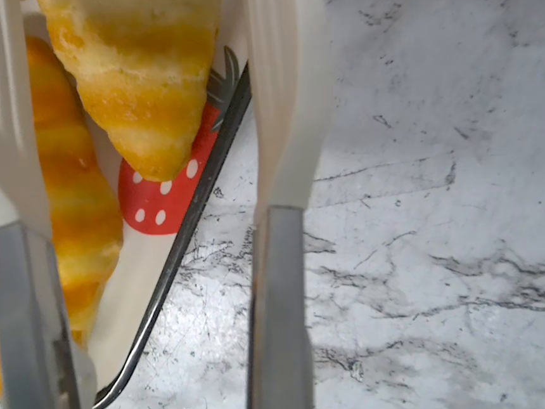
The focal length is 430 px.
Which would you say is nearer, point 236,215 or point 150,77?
point 150,77

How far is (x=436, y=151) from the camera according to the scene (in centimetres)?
19.3

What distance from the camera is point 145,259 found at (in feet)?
0.602

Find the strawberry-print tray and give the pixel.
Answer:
[157,293]

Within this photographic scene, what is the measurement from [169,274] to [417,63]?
0.126 metres

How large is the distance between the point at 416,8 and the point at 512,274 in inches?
4.34

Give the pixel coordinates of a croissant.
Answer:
[130, 7]

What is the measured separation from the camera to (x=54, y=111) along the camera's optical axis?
0.149m

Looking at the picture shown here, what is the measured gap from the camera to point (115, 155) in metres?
0.176

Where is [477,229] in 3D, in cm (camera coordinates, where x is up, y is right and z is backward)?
(-1.0, 8.1, -20.1)

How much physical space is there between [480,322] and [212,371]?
0.392 ft

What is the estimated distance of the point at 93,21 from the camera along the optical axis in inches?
4.89

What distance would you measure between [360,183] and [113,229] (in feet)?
0.343

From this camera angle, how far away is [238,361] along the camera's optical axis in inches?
8.03

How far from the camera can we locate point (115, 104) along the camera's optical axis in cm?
13.5

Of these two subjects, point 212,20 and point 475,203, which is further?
point 475,203

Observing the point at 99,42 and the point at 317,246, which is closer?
the point at 99,42

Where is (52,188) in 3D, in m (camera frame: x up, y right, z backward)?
(0.005, -0.079, -0.139)

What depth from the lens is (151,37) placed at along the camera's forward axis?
5.12 inches
